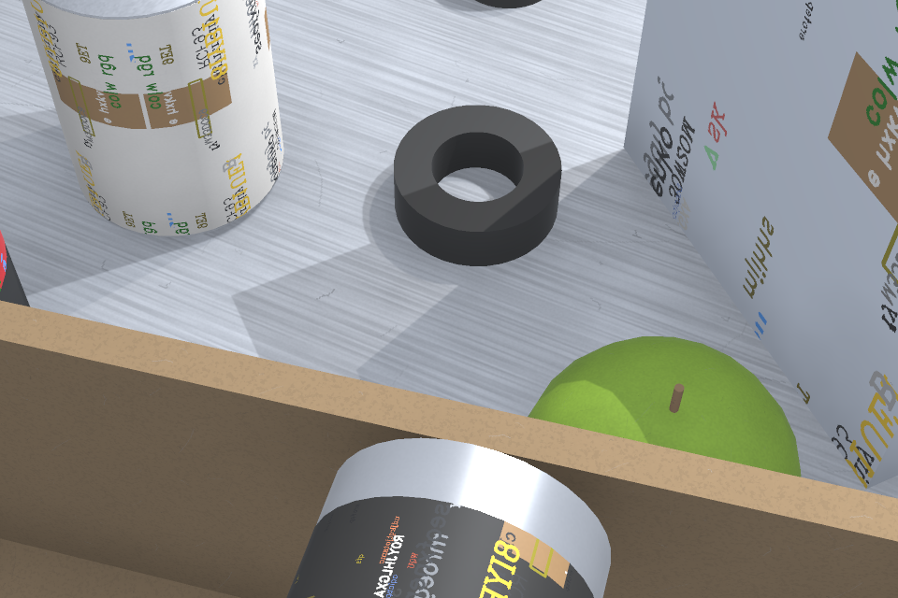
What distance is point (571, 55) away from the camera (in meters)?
0.551

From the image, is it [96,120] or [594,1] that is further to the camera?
[594,1]

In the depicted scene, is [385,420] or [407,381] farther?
[407,381]

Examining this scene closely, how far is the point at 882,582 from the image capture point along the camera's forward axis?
1.028ft

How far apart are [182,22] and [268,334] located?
11.0cm

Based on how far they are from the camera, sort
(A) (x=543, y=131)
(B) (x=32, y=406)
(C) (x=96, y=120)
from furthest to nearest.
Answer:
(A) (x=543, y=131) → (C) (x=96, y=120) → (B) (x=32, y=406)

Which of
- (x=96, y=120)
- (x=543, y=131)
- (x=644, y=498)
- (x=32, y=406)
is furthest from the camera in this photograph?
(x=543, y=131)

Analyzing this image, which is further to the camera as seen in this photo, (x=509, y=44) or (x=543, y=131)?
(x=509, y=44)

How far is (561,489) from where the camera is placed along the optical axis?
0.291 metres

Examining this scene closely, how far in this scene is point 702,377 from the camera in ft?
1.243

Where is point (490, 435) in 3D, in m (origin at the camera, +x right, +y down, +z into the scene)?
(0.009, 0.030, 0.312)

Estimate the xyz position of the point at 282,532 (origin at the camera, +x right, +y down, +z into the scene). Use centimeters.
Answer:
(-4.3, 6.1, 37.1)

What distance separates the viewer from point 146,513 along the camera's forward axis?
1.258 feet

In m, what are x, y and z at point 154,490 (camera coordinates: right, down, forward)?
(-0.076, 0.050, 0.370)

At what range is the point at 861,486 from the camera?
441 mm

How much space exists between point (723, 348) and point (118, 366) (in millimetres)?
223

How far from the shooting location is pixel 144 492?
14.69 inches

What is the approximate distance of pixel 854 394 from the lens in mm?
426

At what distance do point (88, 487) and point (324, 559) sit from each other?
0.120 meters

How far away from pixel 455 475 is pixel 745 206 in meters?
0.200

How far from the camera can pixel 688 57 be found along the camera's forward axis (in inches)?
17.75

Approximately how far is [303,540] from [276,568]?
0.079ft

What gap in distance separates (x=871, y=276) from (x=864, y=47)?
0.068m
